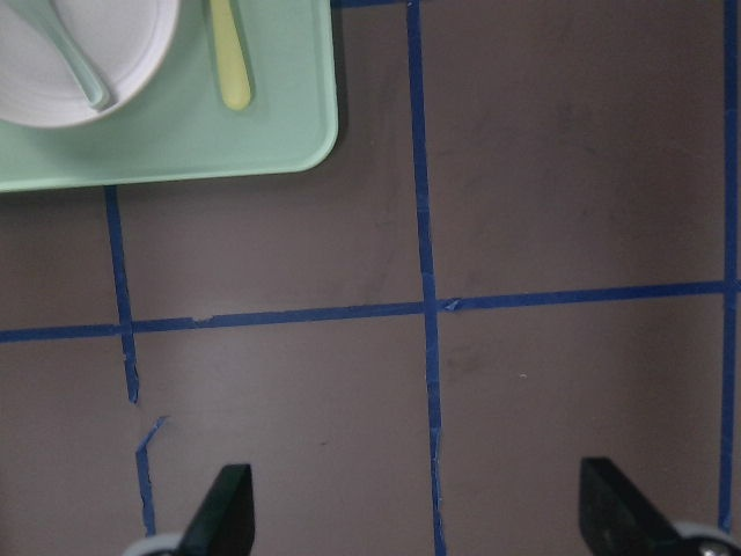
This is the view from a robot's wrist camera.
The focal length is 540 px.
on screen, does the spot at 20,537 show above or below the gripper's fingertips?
below
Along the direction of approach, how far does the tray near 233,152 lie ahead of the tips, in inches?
10 inches
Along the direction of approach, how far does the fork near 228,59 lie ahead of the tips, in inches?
10 inches
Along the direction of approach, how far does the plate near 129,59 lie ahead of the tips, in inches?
10 inches
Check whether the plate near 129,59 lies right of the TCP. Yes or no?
no
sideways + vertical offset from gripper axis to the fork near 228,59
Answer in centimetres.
left 12 centimetres; up 19 centimetres
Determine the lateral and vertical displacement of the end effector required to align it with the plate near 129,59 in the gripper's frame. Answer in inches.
left 8 inches; up 8 inches
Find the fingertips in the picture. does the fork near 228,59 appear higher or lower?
higher
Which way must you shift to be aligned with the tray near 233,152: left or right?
left
